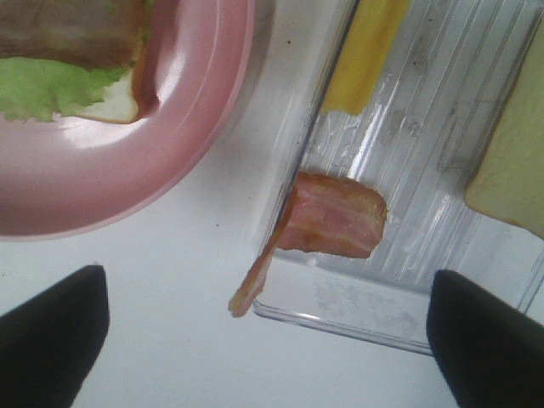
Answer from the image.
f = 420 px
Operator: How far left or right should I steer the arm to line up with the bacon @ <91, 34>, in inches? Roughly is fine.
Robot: left: 3
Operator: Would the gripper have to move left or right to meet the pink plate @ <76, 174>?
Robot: left
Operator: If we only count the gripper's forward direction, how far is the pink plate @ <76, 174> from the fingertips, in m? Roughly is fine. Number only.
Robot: 0.10
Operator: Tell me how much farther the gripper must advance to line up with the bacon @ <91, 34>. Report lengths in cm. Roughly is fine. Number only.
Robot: 8
